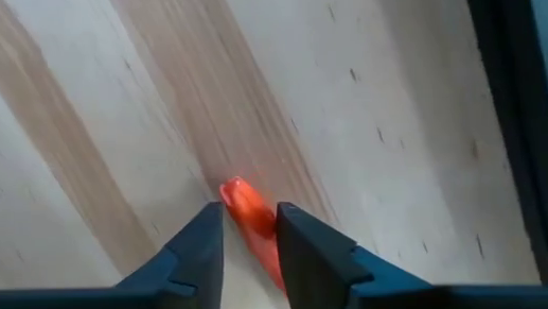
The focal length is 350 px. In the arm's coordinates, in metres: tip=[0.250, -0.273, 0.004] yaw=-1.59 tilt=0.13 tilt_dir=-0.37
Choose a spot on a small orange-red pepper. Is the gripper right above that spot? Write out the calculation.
Small orange-red pepper: at (249, 209)
Going straight down, the gripper lands at: (255, 211)
Offset right in the picture ≈ -0.002 m
Offset up in the picture ≈ 0.000 m
Picture right, in the arm's axes = (cos(yaw), sin(yaw)) = (cos(-1.59), sin(-1.59)) = (-0.019, -1.000)
Picture up, in the arm's axes = (-sin(yaw), cos(yaw)) = (1.000, -0.019)
Move = offset right × picture right + offset up × picture up = -0.002 × (-0.019, -1.000) + 0.000 × (1.000, -0.019) = (0.000, 0.002) m
Goal = tip + move = (0.250, -0.273) + (0.000, 0.002) = (0.250, -0.271) m
Length of the move = √(0.000² + 0.002²) = 0.002 m
Lined up (within 0.02 m)? 0.002 < 0.02, so yes
